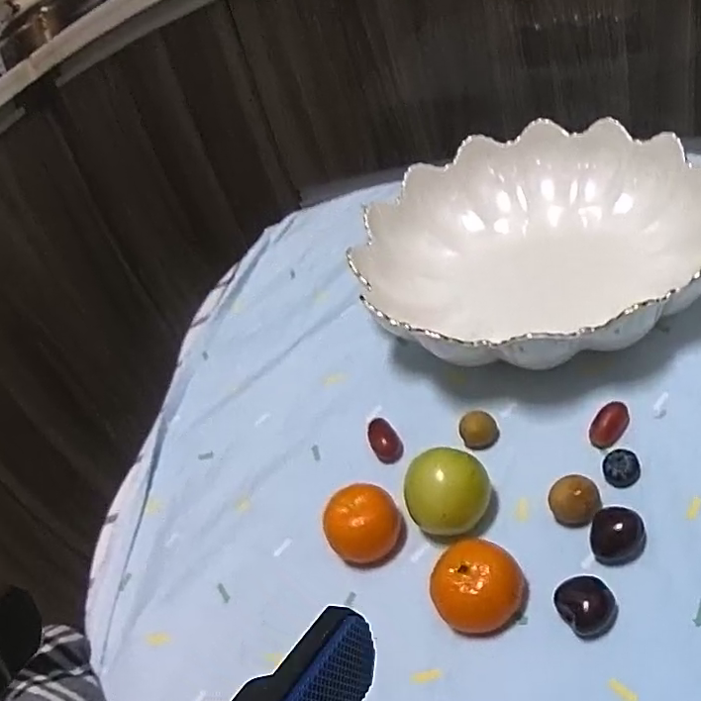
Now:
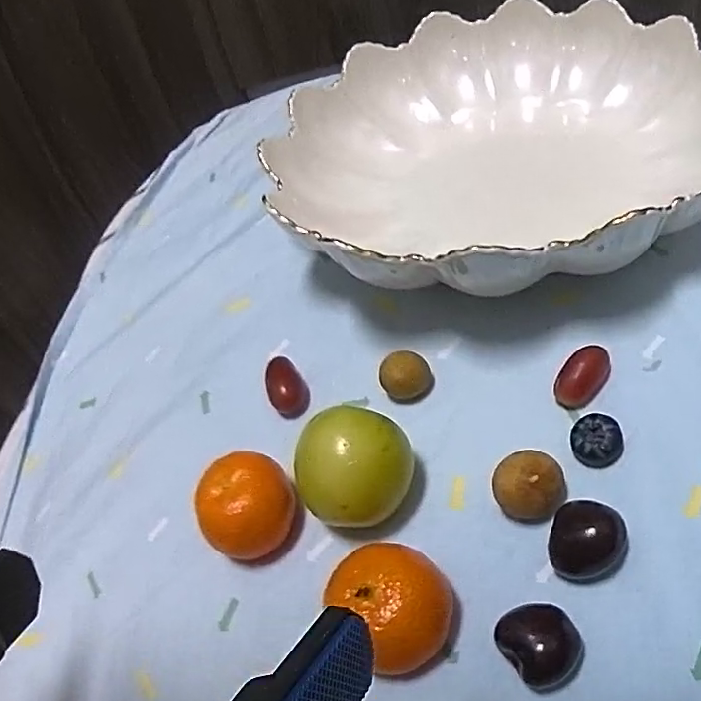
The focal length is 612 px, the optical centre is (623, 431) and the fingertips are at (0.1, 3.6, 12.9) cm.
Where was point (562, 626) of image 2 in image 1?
[601, 591]
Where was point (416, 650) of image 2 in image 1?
[500, 609]
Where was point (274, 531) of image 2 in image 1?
[387, 539]
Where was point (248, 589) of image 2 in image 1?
[364, 584]
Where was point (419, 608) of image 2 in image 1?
[501, 580]
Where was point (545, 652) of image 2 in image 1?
[590, 607]
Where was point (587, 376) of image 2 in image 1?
[612, 424]
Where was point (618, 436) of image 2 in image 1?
[636, 464]
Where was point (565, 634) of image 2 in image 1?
[604, 596]
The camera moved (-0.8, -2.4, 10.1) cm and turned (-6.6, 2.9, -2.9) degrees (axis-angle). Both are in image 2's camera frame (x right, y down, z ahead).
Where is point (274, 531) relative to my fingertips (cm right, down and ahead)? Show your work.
In image 1: (387, 539)
Lens distortion: too large to triangulate
Depth ≈ 21.7 cm
Right of the camera ≈ -14.2 cm
Down from the camera ≈ 4.0 cm
From the fingertips = (right, down, depth) - fingertips = (-14.2, 4.0, 21.7) - (0.1, 3.6, 12.9) = (-14.3, 0.4, 8.8) cm
Between the fingers? no
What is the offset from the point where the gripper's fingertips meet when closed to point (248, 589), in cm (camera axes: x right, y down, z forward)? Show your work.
In image 1: (364, 584)
Lens distortion: too large to triangulate
Depth ≈ 21.7 cm
Right of the camera ≈ -15.9 cm
Down from the camera ≈ 6.7 cm
From the fingertips = (right, down, depth) - fingertips = (-15.9, 6.7, 21.7) - (0.1, 3.6, 12.9) = (-16.0, 3.1, 8.8) cm
Between the fingers? no
